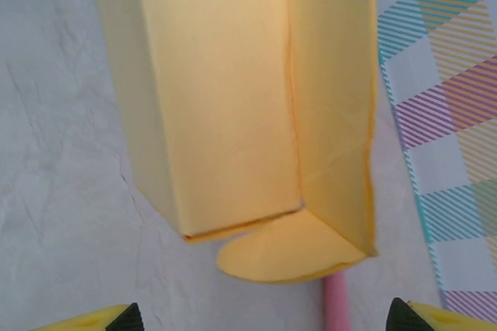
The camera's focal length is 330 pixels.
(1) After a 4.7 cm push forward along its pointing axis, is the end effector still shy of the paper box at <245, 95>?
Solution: no
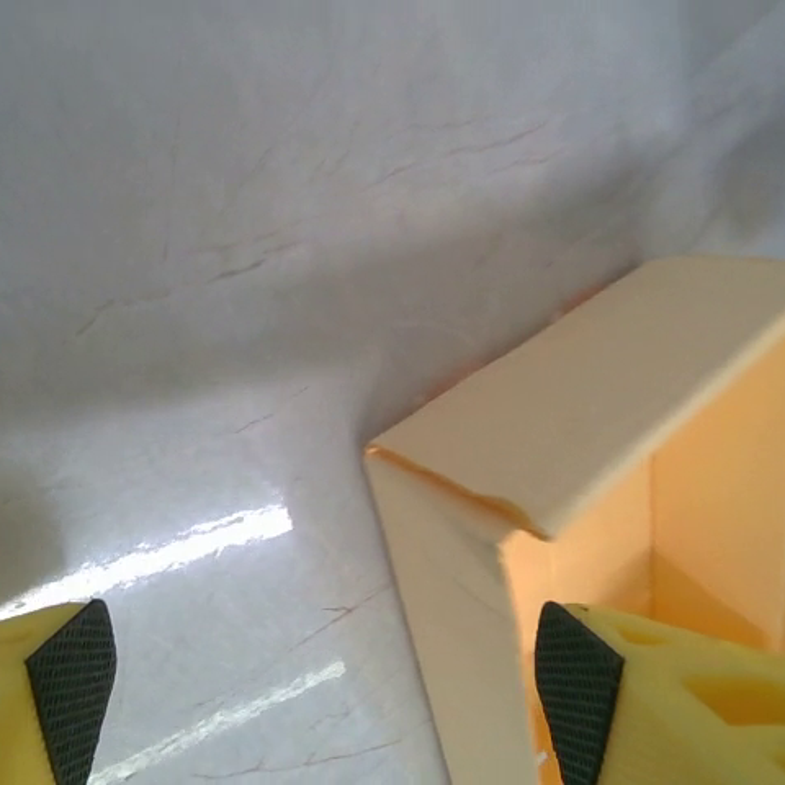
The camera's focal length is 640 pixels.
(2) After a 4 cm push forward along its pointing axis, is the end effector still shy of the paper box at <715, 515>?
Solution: yes
